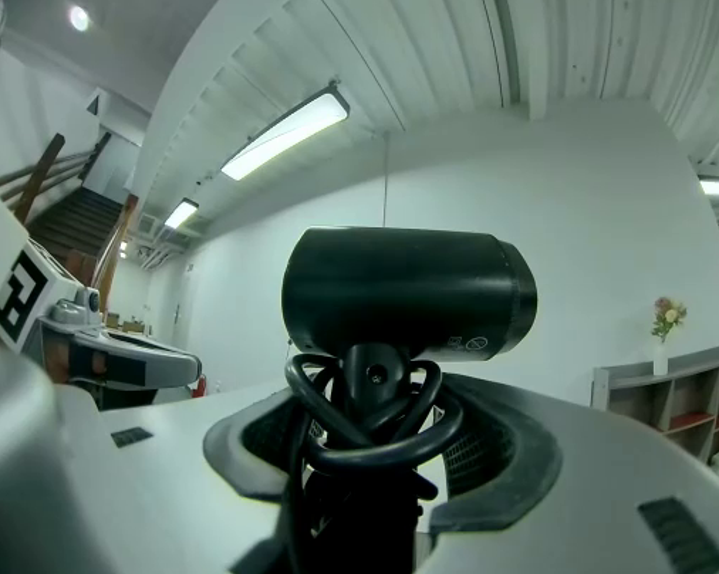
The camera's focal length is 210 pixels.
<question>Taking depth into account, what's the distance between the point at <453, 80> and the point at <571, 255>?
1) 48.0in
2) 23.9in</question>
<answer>1) 48.0in</answer>
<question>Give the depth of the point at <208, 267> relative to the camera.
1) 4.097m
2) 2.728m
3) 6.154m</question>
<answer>2) 2.728m</answer>
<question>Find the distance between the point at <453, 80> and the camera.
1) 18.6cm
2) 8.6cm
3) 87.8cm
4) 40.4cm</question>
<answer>3) 87.8cm</answer>
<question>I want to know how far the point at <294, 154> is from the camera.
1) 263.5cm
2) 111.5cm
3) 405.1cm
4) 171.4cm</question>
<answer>4) 171.4cm</answer>
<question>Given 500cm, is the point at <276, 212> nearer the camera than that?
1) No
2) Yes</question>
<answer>2) Yes</answer>
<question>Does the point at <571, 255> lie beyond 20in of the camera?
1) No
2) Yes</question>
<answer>2) Yes</answer>
